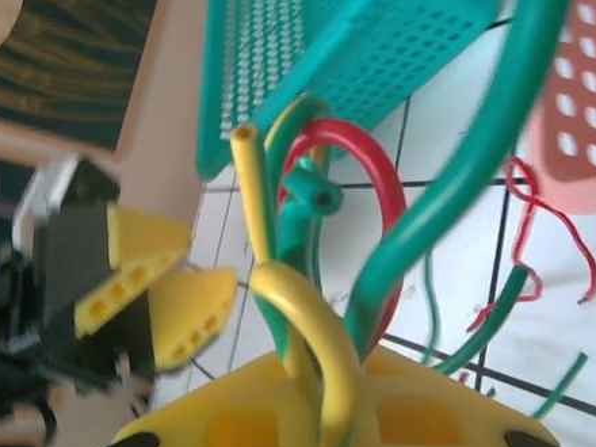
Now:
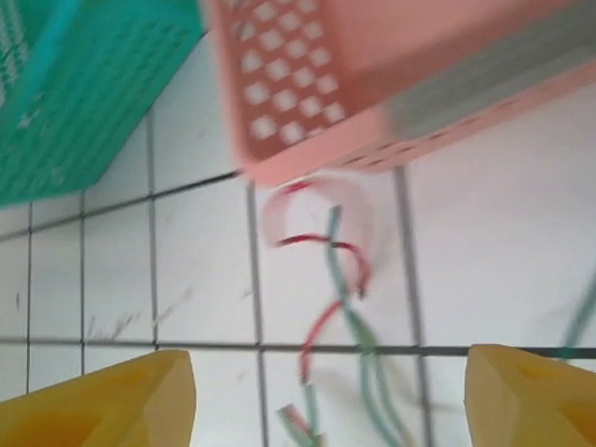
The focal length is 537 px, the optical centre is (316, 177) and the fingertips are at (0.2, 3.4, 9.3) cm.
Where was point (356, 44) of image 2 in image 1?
out of view
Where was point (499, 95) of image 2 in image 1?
out of view
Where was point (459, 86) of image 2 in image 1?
out of view
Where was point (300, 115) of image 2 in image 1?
out of view
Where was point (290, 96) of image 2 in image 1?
out of view
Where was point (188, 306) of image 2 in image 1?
[409, 303]
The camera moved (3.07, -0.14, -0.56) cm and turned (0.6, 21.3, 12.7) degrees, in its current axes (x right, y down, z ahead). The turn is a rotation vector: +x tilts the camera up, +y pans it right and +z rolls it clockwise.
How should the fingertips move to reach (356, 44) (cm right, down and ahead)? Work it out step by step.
Match in image 1: out of view, so can't triangulate
Depth by eye ≈ 26.7 cm
Right of the camera = (x - centre x) * depth / focal length = (356 - 316) * 26.7 / 537 = 2.0 cm
Down from the camera = (y - centre y) * depth / focal length = (44 - 177) * 26.7 / 537 = -6.6 cm
Offset = (right, down, depth) - fingertips = (2.0, -6.6, 26.7) - (0.2, 3.4, 9.3) = (1.8, -10.0, 17.4) cm
Is that point where the fingertips would close? no
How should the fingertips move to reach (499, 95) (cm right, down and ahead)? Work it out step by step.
Match in image 1: out of view, so can't triangulate
Depth by eye ≈ 14.0 cm
Right of the camera = (x - centre x) * depth / focal length = (499 - 316) * 14.0 / 537 = 4.8 cm
Down from the camera = (y - centre y) * depth / focal length = (95 - 177) * 14.0 / 537 = -2.1 cm
Offset = (right, down, depth) - fingertips = (4.8, -2.1, 14.0) - (0.2, 3.4, 9.3) = (4.6, -5.5, 4.7) cm
Is that point where the fingertips would close? no
